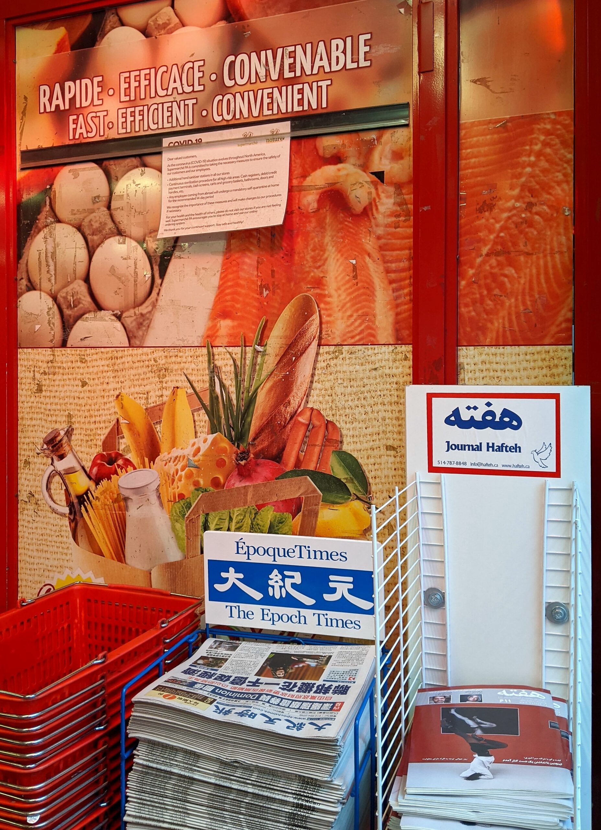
- the magazine red cover at (487, 743) distance from lens: 1.42 m.
- the spot at (245, 327) observed depth: 1.81 m.
- the spot at (42, 610) z distance from camera: 1.76 m.
- estimated 3D distance, the spot at (245, 327) to the magazine red cover at (487, 743): 0.79 m.
- the spot at (91, 488) camera range: 1.94 m.
- the spot at (561, 24) z distance from camera: 1.62 m.
